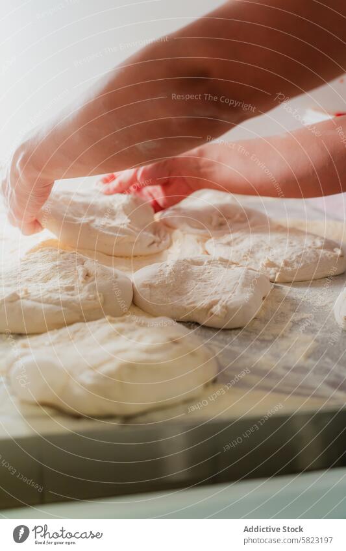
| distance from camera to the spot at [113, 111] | 76.0 centimetres |
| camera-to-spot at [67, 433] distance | 71.0 centimetres |
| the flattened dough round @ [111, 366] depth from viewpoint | 72.1 centimetres |
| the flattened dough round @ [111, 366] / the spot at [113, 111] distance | 25.5 centimetres |
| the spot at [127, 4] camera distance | 78.2 centimetres |
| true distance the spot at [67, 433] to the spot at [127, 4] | 43.9 centimetres |
